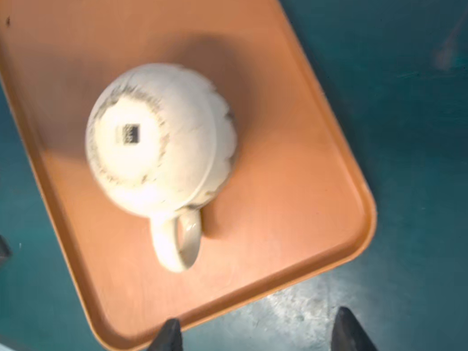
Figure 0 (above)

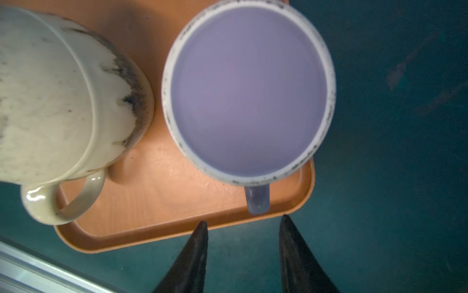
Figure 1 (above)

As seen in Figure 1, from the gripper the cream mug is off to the left.
